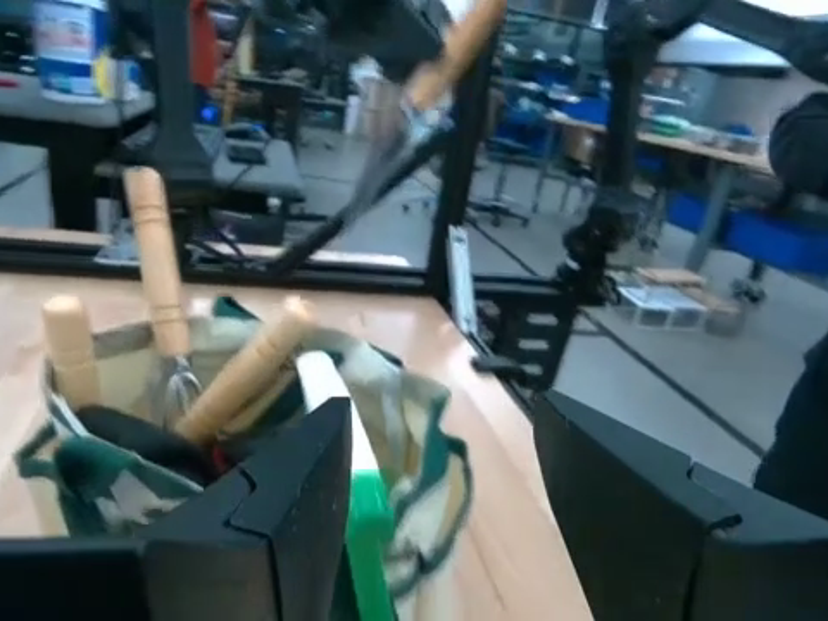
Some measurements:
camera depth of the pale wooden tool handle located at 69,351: 23 centimeters
